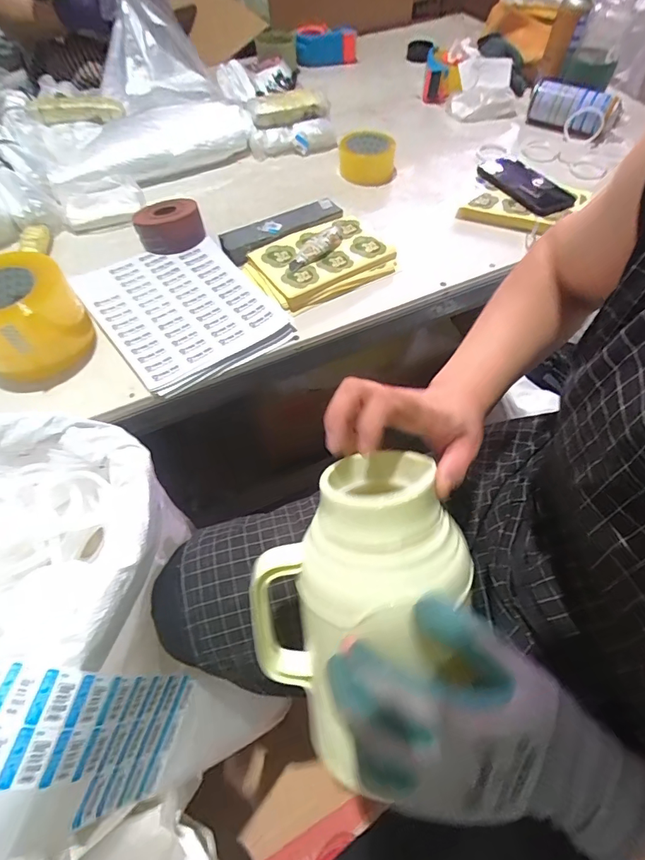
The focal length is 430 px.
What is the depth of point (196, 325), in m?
0.607
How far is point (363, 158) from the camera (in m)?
0.780
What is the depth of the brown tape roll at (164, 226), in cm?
67.4
